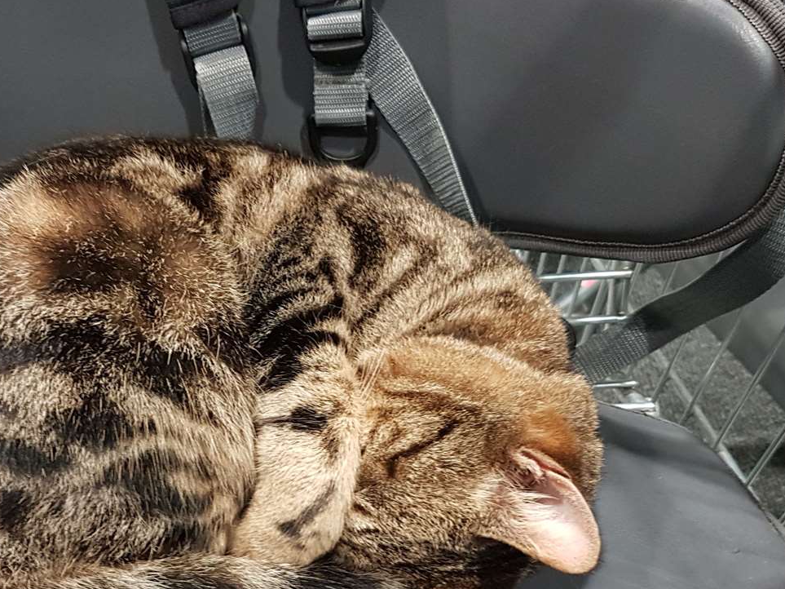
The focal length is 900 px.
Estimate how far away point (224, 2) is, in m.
0.396
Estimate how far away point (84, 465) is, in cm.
35.7
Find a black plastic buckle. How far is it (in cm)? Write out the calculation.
Location: (341, 45)
Edge pixels: (324, 63), (367, 1)
Size in pixels = √((367 − 324)² + (63 − 1)²) = 75 px
Real size ≈ 3.4 cm
Depth = focal length × real size ÷ size in pixels = 900 × 3.4 ÷ 75 = 40.8 cm
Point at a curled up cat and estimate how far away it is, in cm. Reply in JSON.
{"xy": [188, 409], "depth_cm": 37.9}
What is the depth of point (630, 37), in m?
0.388
